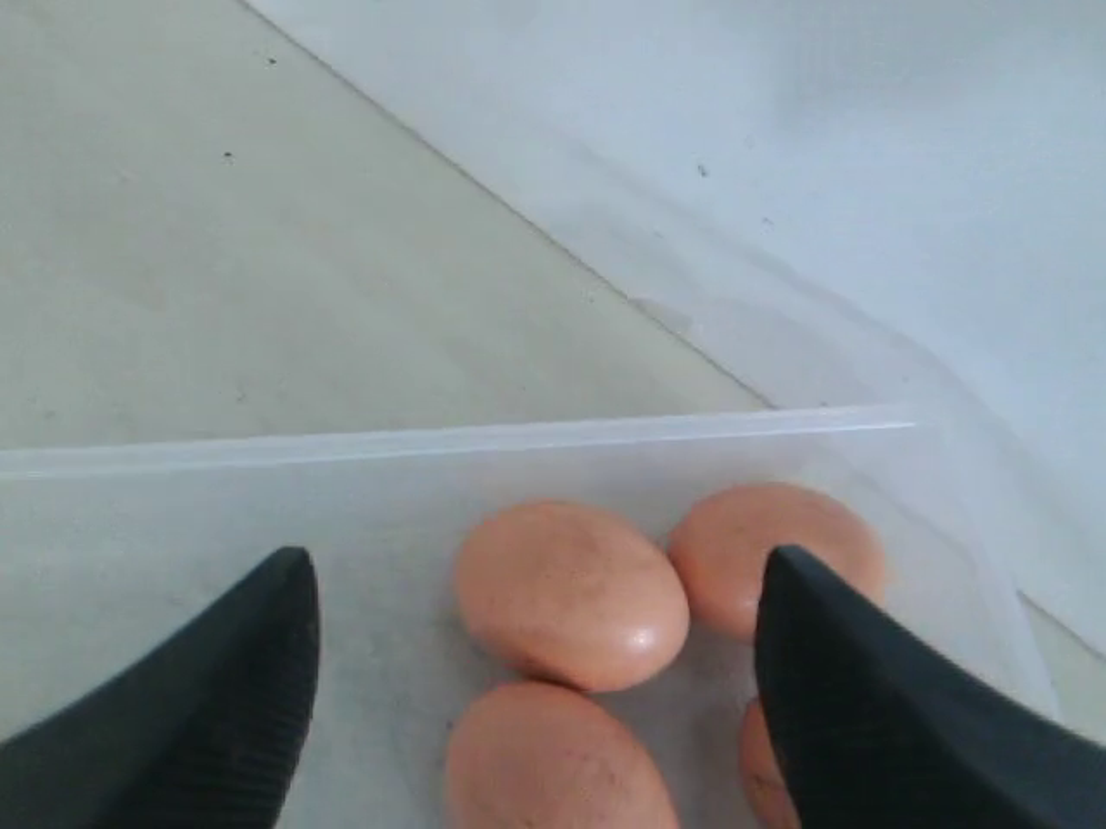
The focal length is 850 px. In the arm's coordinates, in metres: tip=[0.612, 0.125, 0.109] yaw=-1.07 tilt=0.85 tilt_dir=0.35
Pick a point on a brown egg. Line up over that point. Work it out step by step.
Brown egg: at (565, 591)
Going straight down, the gripper lands at: (462, 701)
Offset right in the image: about 0.017 m
Offset up in the image: about 0.019 m
Image right, in the arm's axes = (cos(yaw), sin(yaw)) = (cos(-1.07), sin(-1.07)) = (0.480, -0.877)
Image up, in the arm's axes = (-sin(yaw), cos(yaw)) = (0.877, 0.480)
Move = offset right * image right + offset up * image up = 0.017 * (0.480, -0.877) + 0.019 * (0.877, 0.480) = (0.025, -0.006) m
New position = tip + move = (0.612, 0.125) + (0.025, -0.006) = (0.637, 0.119) m
Distance to move = sqrt(0.025^2 + (-0.006)^2) = 0.026 m
Lined up to begin with (within 0.02 m)? 0.026 >= 0.02, so no
